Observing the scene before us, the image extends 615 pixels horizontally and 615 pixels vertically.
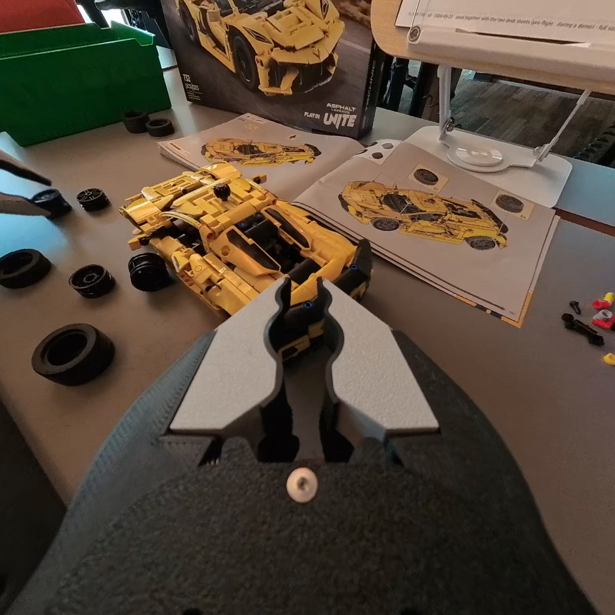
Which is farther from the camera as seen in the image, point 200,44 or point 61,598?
point 200,44

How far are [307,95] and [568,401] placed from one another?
1.669ft

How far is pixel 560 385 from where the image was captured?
0.190m

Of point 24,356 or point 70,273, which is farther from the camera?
point 70,273

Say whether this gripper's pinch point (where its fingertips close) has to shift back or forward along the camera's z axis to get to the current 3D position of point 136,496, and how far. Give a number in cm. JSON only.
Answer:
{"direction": "back", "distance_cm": 10.1}

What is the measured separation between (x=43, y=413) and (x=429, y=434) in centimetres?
25.1

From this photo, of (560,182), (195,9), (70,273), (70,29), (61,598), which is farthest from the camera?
(70,29)

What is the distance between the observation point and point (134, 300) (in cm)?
24.0

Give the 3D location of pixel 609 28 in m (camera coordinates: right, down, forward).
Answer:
(0.240, -0.222, 0.205)

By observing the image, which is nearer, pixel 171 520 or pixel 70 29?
pixel 171 520

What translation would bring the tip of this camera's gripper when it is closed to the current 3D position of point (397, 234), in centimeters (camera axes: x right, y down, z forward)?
(9.9, -6.5, 12.9)

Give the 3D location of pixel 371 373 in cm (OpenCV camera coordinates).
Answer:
(1.9, 2.0, 7.8)

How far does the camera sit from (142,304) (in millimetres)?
237

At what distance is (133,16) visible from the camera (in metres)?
1.991

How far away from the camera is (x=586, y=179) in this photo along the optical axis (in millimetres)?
353

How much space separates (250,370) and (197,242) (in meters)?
0.197

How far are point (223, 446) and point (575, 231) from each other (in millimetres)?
413

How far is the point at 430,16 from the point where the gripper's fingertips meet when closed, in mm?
332

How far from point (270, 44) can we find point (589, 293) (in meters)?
0.527

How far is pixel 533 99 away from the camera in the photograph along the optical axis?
241.6 cm

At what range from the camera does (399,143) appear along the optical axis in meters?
0.352

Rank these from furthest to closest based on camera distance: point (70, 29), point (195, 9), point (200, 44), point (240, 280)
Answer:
point (70, 29) > point (200, 44) > point (195, 9) > point (240, 280)

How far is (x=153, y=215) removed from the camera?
0.242 metres

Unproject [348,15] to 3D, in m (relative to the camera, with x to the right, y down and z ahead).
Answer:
(0.052, -0.376, 0.332)

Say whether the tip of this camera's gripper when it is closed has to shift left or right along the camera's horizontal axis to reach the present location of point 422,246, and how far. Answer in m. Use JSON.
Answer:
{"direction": "right", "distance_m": 0.123}

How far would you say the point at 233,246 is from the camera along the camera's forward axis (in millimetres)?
191

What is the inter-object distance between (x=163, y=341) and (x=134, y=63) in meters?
0.536
